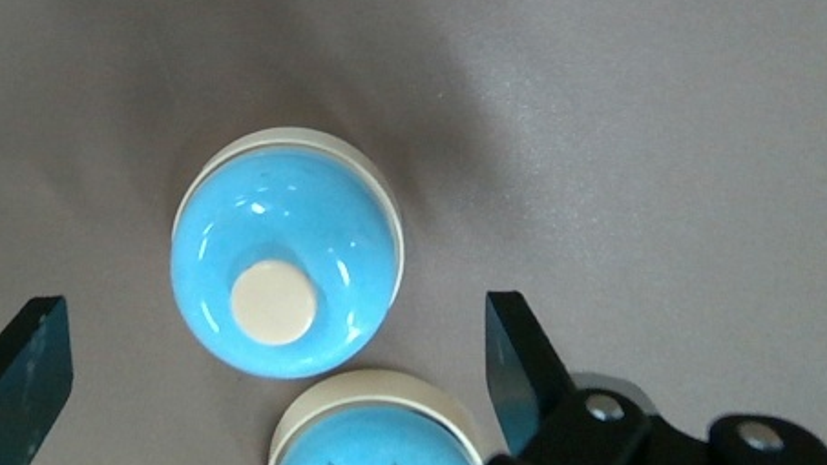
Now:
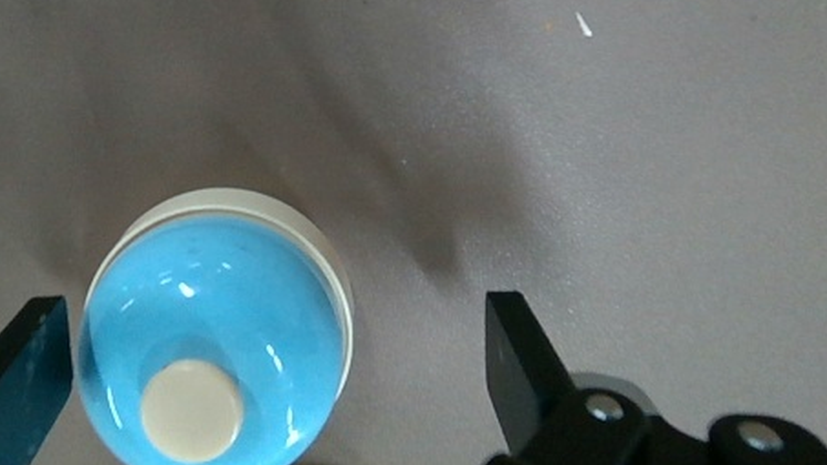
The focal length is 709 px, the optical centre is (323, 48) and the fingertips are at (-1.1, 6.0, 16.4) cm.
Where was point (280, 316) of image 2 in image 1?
[342, 226]
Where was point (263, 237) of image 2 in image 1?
[323, 164]
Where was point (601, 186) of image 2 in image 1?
[615, 109]
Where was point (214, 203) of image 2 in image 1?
[279, 138]
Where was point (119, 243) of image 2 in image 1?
[200, 175]
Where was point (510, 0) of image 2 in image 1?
out of view
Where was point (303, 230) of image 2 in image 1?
[356, 158]
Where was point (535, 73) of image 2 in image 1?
[552, 12]
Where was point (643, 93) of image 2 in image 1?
[649, 24]
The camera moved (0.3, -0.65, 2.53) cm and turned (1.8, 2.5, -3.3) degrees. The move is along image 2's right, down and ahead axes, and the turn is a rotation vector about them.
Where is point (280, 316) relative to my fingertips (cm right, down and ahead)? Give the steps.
In image 1: (342, 226)
Lens distortion: small
With the camera's turn undone = (342, 226) rotated by (-1.8, -2.5, 3.3) degrees = (300, 250)
Disparity in y = 250 - 316 = -66 px
Pixels from centre = 250 - 48 = 202 px
Depth = (focal length * move down - pixels from centre * move ahead) / disparity = (709 * (-0.65) - 202 * 2.53) / (-66) = (-460.85 - 511.06) / (-66) = -971.91 / (-66) = 14.7 cm
Right of the camera = (x - centre x) * depth / focal length = (280 - 323) * 14.7 / 709 = -0.9 cm
Down from the camera = (y - centre y) * depth / focal length = (316 - 48) * 14.7 / 709 = 5.6 cm
From the fingertips = (right, down, depth) - fingertips = (-0.9, 5.6, 14.7) - (-1.1, 6.0, 16.4) = (0.2, -0.4, -1.7) cm
Between the fingers? yes
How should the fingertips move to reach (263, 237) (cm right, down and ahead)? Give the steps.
In image 1: (323, 164)
Lens distortion: small
With the camera's turn undone = (323, 164) rotated by (-1.8, -2.5, 3.3) degrees = (285, 186)
Disparity in y = 186 - 237 = -51 px
Pixels from centre = 186 - 48 = 138 px
Depth = (focal length * move down - pixels from centre * move ahead) / disparity = (709 * (-0.65) - 138 * 2.53) / (-51) = (-460.85 - 349.14) / (-51) = -809.99 / (-51) = 15.9 cm
Right of the camera = (x - centre x) * depth / focal length = (263 - 323) * 15.9 / 709 = -1.3 cm
Down from the camera = (y - centre y) * depth / focal length = (237 - 48) * 15.9 / 709 = 4.2 cm
From the fingertips = (right, down, depth) - fingertips = (-1.3, 4.2, 15.9) - (-1.1, 6.0, 16.4) = (-0.2, -1.8, -0.5) cm
Between the fingers? maybe
